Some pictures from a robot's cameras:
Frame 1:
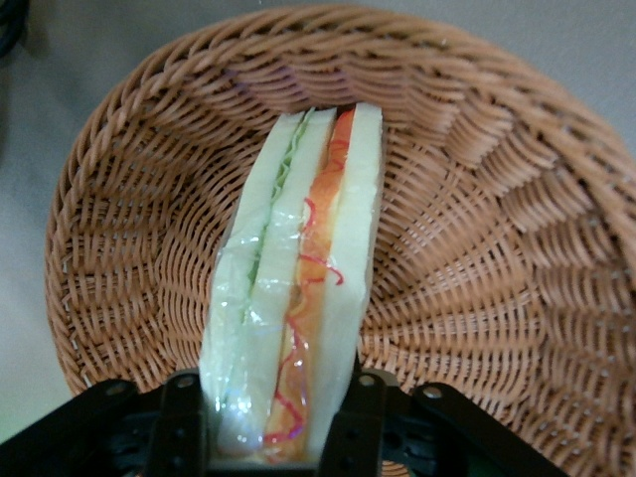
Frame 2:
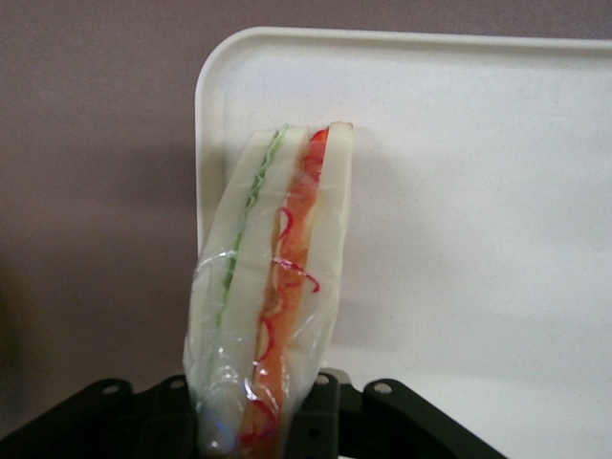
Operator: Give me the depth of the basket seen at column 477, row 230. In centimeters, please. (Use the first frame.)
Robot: 17.3
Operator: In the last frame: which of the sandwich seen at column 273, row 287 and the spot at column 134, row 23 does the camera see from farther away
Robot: spot at column 134, row 23
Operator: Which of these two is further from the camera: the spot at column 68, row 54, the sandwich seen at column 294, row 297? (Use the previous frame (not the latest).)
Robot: spot at column 68, row 54
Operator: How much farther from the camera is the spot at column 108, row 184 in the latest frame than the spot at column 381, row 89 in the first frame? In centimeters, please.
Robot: 6.5
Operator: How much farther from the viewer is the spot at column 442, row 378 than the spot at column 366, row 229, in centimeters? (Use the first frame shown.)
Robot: 6.8
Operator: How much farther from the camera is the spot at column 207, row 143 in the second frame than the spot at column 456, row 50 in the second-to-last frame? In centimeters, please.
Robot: 7.2
